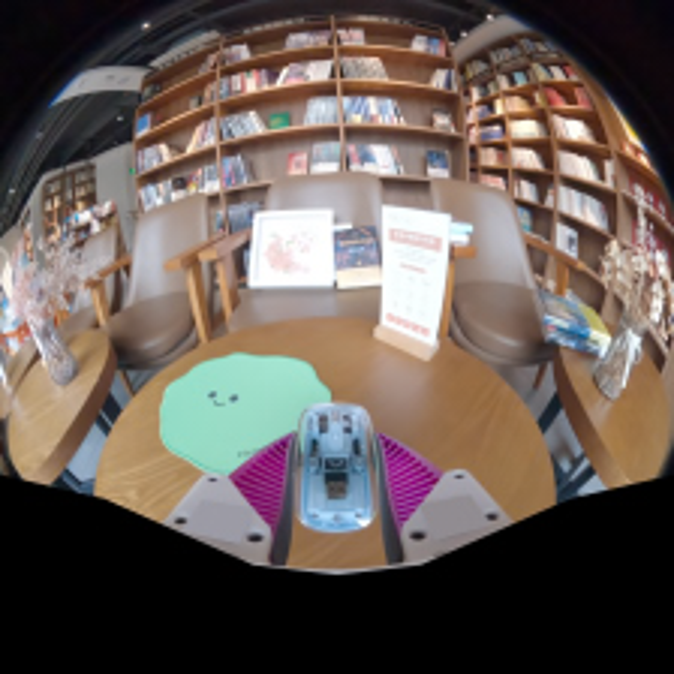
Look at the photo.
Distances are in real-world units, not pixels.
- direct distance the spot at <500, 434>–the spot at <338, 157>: 1.8 m
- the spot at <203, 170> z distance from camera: 1.6 m
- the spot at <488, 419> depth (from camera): 0.3 m
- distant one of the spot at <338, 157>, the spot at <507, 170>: the spot at <507, 170>
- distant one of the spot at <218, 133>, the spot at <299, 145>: the spot at <299, 145>
